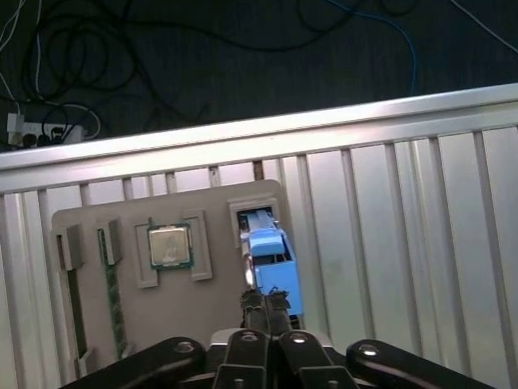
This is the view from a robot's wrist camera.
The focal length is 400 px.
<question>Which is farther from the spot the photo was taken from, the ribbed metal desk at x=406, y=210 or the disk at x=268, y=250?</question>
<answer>the ribbed metal desk</answer>
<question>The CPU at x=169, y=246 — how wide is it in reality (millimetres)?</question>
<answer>33 mm</answer>
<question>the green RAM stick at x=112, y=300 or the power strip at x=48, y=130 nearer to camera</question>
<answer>the green RAM stick</answer>
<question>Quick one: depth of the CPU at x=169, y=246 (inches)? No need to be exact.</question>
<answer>13 in</answer>
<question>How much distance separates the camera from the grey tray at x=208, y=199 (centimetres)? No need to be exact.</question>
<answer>35 cm</answer>
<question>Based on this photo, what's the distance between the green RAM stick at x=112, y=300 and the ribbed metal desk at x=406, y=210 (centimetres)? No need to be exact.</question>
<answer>27 cm</answer>
